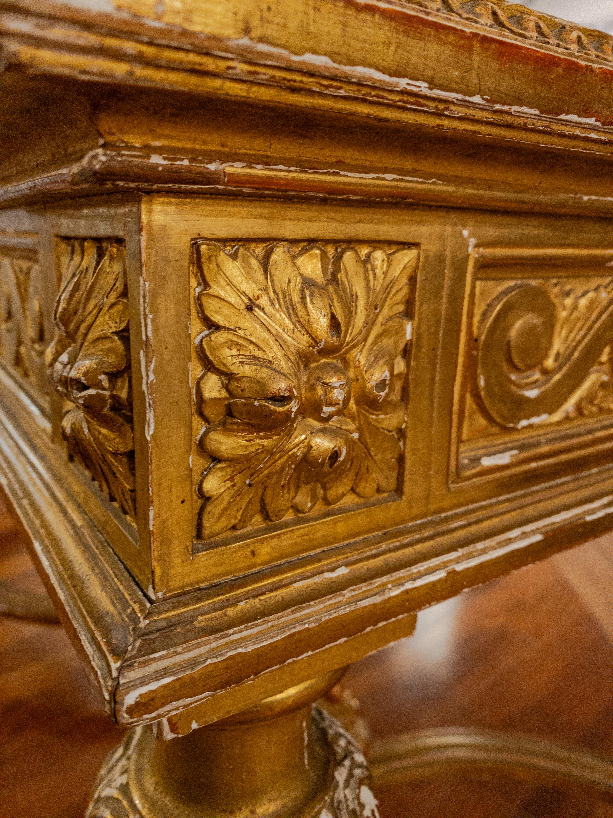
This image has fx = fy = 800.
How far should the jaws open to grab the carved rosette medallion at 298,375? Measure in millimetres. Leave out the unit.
75
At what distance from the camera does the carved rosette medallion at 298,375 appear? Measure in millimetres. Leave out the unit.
211
